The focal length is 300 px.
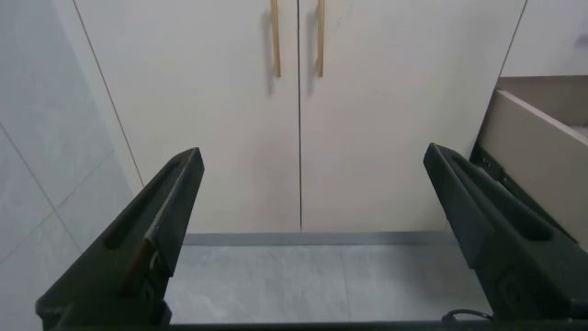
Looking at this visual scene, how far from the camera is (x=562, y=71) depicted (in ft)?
1.949

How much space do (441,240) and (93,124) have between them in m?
0.997

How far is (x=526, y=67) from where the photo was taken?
1.920ft

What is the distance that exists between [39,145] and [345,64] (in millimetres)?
555

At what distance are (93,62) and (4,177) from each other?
264 millimetres

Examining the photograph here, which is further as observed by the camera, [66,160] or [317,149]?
[317,149]

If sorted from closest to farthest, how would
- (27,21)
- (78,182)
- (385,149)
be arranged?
(27,21) → (78,182) → (385,149)

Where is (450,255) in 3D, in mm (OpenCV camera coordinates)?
(497, 258, 915)

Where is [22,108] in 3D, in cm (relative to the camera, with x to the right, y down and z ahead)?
(-41.5, -9.9, 45.3)

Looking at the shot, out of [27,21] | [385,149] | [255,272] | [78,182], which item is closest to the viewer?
[27,21]

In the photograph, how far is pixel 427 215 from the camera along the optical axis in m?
0.825

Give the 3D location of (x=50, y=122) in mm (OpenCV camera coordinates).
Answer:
(-414, -85, 506)

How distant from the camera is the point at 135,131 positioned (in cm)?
65.6

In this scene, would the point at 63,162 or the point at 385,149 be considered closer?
the point at 63,162

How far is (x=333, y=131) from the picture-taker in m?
0.665

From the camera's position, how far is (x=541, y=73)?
59.4 centimetres

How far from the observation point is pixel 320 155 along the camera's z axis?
704 millimetres

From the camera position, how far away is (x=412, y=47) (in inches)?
21.95

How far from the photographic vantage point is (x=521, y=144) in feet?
1.816

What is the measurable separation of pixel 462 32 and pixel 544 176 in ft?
0.978

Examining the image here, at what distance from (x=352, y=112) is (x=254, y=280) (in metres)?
0.564

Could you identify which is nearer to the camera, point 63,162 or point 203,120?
point 63,162

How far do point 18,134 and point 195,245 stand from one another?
59.6cm
